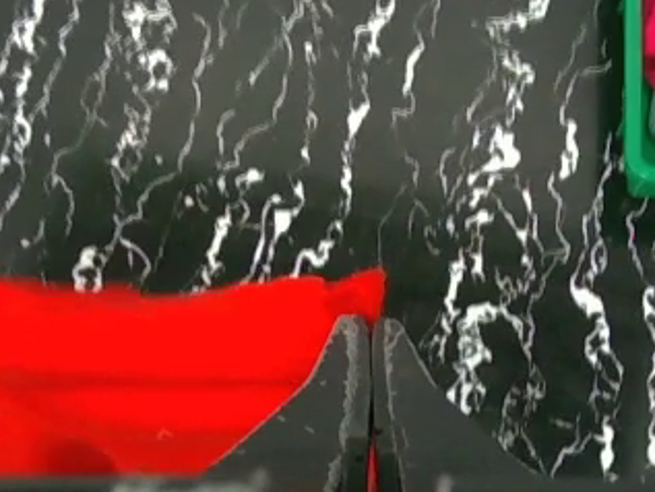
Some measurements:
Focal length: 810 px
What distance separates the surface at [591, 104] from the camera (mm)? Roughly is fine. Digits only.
662

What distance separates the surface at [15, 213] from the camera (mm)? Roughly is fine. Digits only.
685

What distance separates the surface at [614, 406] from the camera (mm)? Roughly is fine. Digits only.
572

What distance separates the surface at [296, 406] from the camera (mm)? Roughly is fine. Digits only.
100

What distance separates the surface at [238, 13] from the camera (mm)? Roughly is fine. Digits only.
736

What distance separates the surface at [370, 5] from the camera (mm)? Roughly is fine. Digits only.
723

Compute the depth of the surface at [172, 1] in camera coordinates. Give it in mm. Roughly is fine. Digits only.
749

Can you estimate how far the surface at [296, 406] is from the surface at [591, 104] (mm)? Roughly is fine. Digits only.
622

